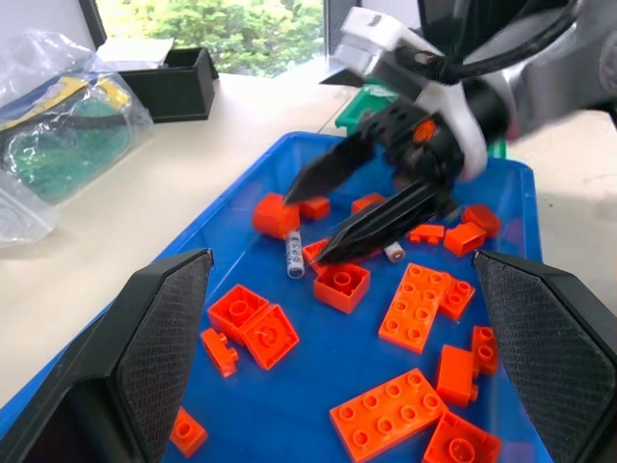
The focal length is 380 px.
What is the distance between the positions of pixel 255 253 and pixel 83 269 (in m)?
0.151

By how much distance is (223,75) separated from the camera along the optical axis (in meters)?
0.720

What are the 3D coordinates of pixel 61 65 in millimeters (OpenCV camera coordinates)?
(-299, -209, 458)

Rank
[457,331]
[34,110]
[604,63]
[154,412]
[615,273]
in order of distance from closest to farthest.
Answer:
[154,412]
[604,63]
[457,331]
[615,273]
[34,110]

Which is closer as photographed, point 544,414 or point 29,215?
point 544,414

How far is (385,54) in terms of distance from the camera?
7.51 inches

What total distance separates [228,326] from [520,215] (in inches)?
8.46

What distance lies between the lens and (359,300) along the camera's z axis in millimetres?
275

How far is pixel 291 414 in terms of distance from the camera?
0.712ft

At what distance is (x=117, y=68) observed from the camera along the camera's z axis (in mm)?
542

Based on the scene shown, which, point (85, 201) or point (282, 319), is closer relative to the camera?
point (282, 319)

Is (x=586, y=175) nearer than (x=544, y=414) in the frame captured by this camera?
No

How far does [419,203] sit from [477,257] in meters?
0.136

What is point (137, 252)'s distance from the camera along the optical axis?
0.339 m

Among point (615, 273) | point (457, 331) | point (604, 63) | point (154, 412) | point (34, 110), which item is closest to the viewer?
point (154, 412)

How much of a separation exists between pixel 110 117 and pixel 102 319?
0.471 metres

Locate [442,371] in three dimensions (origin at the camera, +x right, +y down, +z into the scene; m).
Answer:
(0.077, 0.077, 0.216)

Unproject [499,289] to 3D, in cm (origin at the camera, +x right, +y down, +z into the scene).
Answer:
(4.7, 1.3, 9.2)

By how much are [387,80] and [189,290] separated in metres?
0.175

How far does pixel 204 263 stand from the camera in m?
0.099

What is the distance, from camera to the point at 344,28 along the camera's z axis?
0.201 m

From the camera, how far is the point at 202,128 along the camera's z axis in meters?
0.550

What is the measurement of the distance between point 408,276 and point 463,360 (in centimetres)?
6.6
